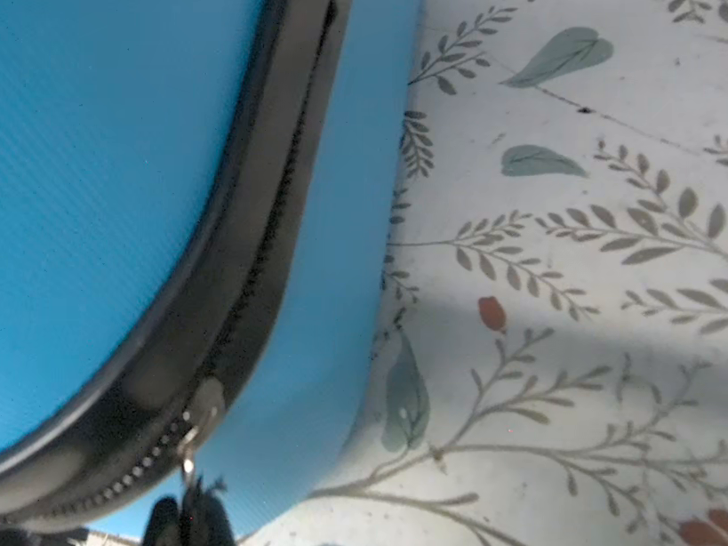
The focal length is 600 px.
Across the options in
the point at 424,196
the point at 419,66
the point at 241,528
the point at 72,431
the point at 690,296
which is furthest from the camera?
the point at 419,66

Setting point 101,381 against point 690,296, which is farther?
point 690,296

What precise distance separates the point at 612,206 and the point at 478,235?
1.36 inches

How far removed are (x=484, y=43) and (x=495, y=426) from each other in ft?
0.413

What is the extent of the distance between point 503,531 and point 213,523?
0.317 feet

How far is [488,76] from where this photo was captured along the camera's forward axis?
0.222m

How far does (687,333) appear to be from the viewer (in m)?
0.174

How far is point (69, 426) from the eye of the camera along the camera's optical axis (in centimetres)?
8.3

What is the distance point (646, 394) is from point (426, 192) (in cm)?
7.7

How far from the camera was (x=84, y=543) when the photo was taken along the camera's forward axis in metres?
0.187

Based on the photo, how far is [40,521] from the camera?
0.094 metres

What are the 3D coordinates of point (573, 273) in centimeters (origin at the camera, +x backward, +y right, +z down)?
(-18.7, 5.3, -0.1)

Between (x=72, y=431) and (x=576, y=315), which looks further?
(x=576, y=315)

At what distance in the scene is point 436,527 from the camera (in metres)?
0.168

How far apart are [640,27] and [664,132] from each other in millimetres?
39

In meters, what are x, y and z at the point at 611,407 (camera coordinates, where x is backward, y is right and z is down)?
(-0.171, 0.055, 0.029)

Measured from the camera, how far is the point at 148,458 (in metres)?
0.095

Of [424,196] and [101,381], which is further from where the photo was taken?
[424,196]

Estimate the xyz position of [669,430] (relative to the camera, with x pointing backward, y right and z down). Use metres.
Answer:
(-0.167, 0.065, 0.032)

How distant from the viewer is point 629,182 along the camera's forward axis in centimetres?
19.3

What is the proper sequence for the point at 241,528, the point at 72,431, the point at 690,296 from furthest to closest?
the point at 690,296, the point at 241,528, the point at 72,431

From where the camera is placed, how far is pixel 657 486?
0.534ft
